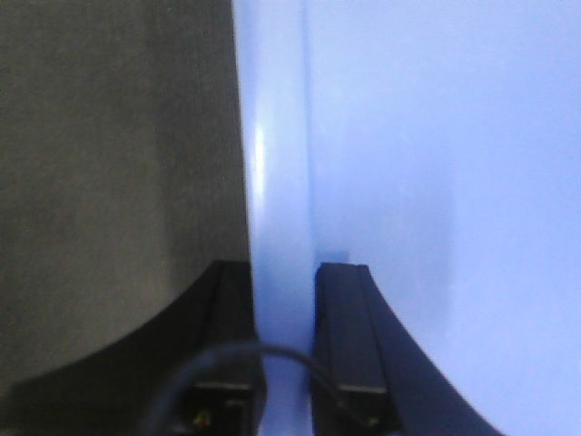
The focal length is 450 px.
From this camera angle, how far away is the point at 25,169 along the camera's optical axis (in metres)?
0.236

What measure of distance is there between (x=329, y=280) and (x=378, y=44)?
0.087m

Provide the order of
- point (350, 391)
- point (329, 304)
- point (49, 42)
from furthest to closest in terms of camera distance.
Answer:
point (49, 42) → point (329, 304) → point (350, 391)

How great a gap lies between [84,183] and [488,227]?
0.657ft

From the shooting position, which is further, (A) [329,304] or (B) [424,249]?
(B) [424,249]

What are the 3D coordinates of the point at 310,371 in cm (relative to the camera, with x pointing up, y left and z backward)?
(-3.4, -0.6, -8.9)

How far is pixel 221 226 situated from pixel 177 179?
36 millimetres

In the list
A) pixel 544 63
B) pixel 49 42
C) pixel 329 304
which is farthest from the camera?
pixel 49 42

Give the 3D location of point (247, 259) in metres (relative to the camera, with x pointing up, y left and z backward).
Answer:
(-0.032, 0.017, -0.231)

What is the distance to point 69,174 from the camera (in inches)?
9.46

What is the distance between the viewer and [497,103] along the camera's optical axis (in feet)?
0.503

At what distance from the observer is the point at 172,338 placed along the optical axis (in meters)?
0.076

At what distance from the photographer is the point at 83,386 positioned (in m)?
0.061

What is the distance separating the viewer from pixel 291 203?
0.343 ft

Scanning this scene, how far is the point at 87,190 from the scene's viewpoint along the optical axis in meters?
0.252

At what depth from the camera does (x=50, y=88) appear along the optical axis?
23.9 centimetres

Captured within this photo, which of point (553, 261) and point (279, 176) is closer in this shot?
point (279, 176)

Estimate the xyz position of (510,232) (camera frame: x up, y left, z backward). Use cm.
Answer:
(-1.2, -8.1, -15.8)

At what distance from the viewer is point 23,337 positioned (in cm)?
24.1

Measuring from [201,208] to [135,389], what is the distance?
17.7cm

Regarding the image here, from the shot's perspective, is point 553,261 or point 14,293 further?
point 14,293

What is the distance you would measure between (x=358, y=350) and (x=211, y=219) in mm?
165

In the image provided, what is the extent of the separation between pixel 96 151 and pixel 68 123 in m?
0.020
